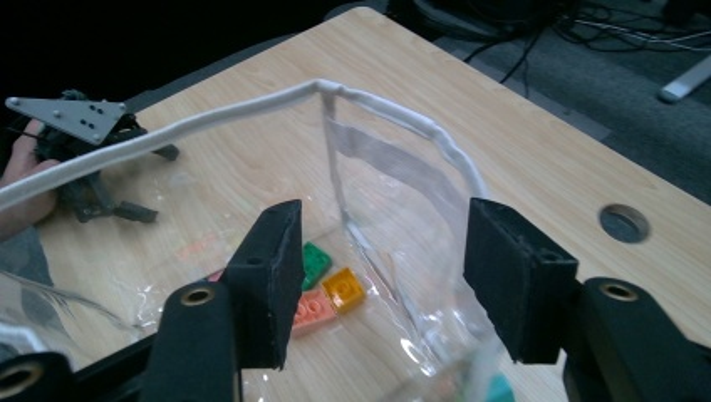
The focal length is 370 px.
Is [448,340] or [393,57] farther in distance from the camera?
[393,57]

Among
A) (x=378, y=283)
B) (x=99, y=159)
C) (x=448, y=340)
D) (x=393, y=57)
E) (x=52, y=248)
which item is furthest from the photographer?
(x=393, y=57)

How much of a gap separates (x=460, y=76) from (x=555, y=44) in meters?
1.409

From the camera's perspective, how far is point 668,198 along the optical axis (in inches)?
15.62

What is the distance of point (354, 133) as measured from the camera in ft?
0.805

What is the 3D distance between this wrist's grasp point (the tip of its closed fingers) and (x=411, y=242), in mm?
283

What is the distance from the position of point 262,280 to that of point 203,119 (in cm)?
16.9

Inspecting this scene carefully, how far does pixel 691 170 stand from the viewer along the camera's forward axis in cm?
118.5

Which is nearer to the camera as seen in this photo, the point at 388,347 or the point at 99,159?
the point at 99,159

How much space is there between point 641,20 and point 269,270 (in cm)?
224.6

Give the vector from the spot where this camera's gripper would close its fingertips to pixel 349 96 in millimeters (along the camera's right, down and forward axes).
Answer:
(-12, -70, 106)

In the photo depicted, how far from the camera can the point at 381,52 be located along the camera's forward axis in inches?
22.90

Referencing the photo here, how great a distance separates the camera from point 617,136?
1.288 m

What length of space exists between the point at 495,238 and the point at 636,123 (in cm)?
160.9

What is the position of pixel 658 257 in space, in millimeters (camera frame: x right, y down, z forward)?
(302, 55, 360)

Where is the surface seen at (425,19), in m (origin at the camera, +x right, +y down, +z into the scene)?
(0.333, -0.865, 1.720)

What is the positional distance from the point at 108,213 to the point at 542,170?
488 millimetres

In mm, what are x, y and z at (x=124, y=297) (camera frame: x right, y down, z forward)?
(-238, 99, 375)

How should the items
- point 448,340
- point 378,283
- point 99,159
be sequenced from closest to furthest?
point 99,159 → point 448,340 → point 378,283

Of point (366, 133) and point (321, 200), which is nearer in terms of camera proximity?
point (366, 133)

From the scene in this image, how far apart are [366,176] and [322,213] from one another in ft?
0.230

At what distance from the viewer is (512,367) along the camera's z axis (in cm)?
31.3

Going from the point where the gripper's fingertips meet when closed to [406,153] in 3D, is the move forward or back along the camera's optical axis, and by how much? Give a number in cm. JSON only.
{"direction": "forward", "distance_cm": 12.7}

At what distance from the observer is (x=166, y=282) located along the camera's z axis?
38.2cm

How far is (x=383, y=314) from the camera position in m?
0.346

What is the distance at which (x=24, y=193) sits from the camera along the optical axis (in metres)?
0.198

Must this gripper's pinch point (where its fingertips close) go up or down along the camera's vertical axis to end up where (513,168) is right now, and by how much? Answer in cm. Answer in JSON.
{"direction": "up", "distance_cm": 4.6}
